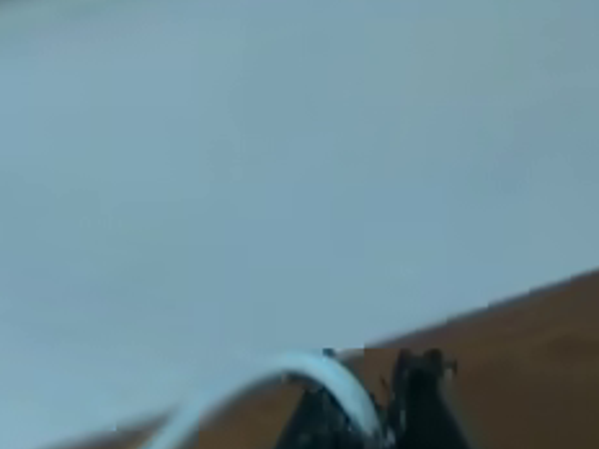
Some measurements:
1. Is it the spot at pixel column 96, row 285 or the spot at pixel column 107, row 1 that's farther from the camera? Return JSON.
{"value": "spot at pixel column 96, row 285"}
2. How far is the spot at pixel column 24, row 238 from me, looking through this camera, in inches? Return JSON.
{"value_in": 25.0}
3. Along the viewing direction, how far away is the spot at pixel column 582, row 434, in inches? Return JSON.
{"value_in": 23.9}
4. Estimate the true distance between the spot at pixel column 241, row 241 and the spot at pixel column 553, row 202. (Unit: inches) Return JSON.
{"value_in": 10.2}
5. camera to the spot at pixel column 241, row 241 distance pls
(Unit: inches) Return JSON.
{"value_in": 26.0}
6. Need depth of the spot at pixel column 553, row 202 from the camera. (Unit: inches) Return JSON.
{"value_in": 27.0}
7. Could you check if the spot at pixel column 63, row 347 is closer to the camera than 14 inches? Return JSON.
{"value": false}
